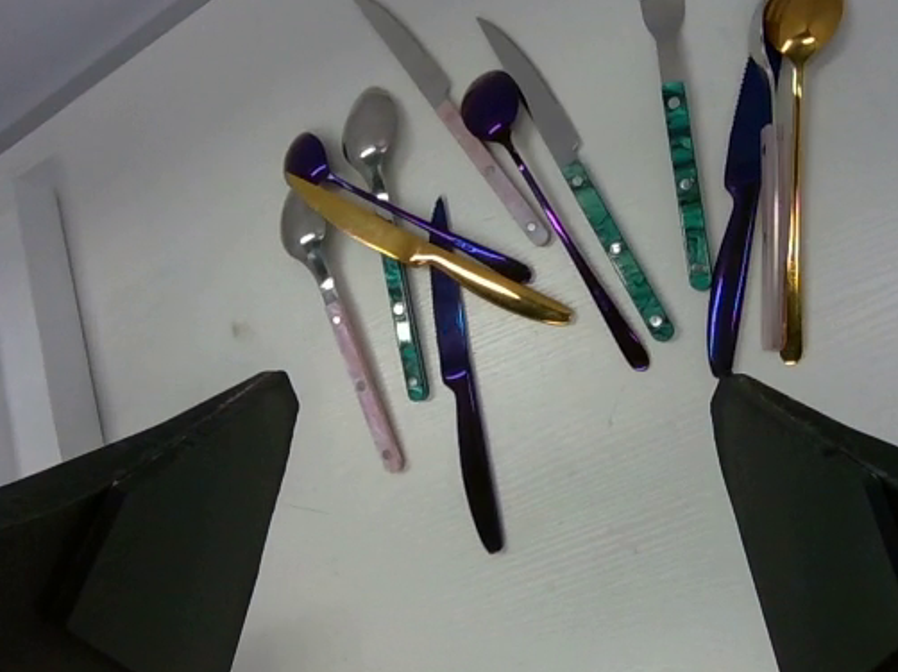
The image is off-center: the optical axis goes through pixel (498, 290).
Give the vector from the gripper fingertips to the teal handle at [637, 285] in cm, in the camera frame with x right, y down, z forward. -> (7.5, -2.4, 23.3)
